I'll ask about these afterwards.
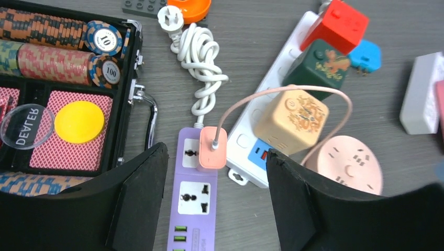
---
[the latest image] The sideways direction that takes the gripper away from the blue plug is left.
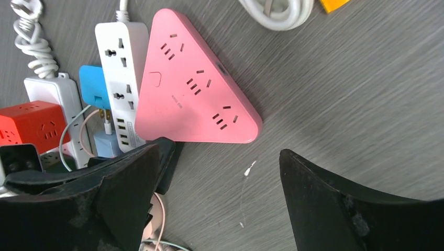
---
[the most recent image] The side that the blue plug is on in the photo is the left.
